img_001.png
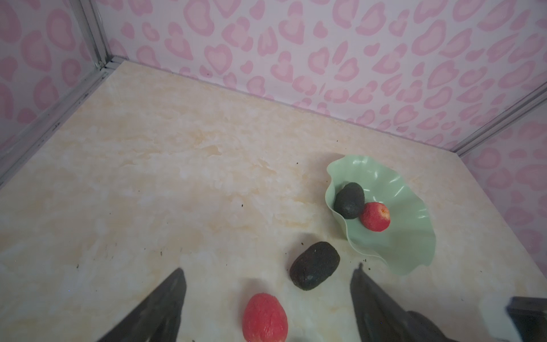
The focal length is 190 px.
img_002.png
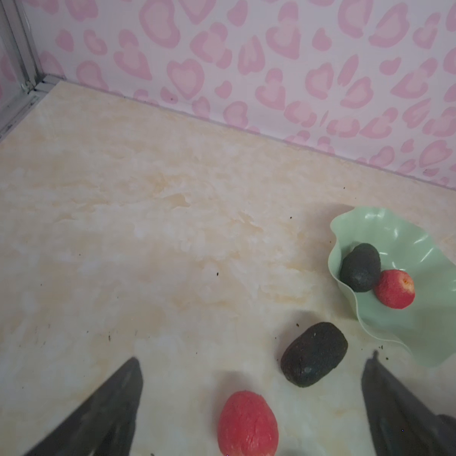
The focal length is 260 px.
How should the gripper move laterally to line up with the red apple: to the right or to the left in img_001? right
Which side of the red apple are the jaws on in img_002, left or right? left
